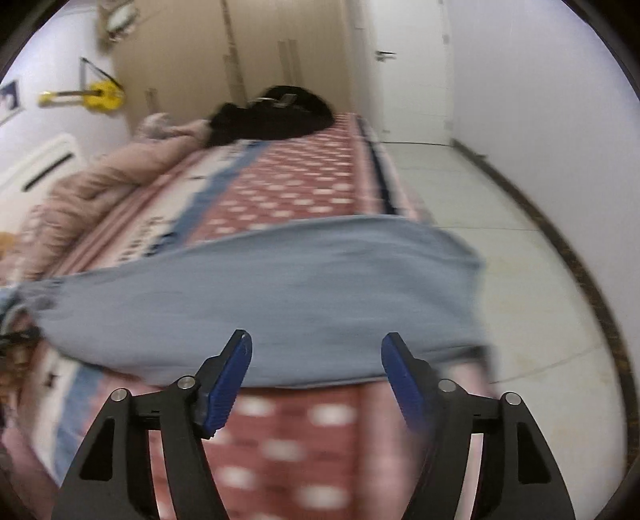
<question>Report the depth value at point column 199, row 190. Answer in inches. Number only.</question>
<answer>20.9</answer>
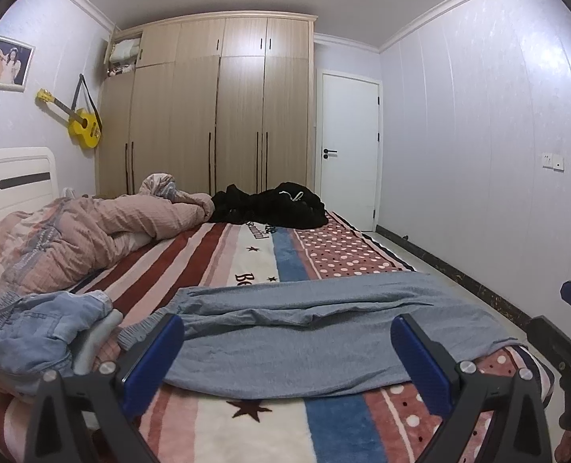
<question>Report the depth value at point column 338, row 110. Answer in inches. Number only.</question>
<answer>103.9</answer>
